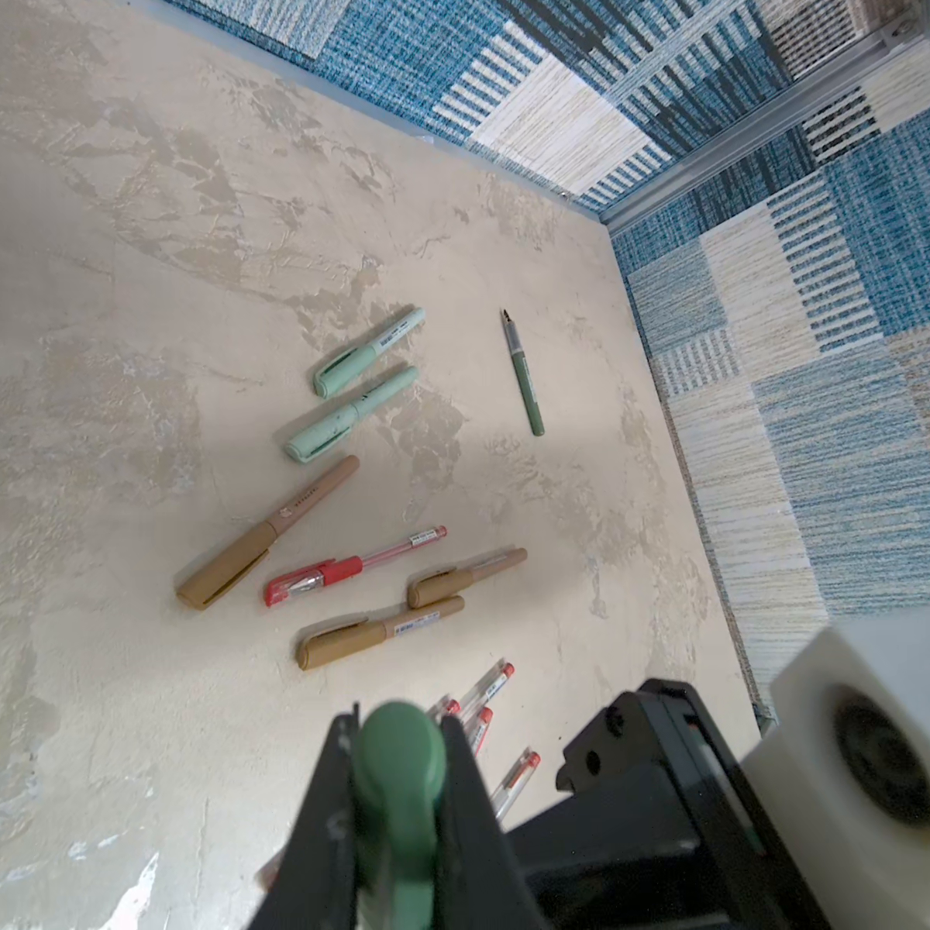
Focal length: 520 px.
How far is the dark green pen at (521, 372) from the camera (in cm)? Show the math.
Real size ≈ 12.3 cm
Endpoints: (505, 311), (539, 435)
Size in the image = √((539 − 505)² + (435 − 311)²) = 129 px
Distance = focal length × real size ÷ size in the image = 520 × 12.3 ÷ 129 = 49.6 cm
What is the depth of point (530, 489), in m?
0.485
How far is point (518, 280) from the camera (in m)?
0.570
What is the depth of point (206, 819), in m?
0.244
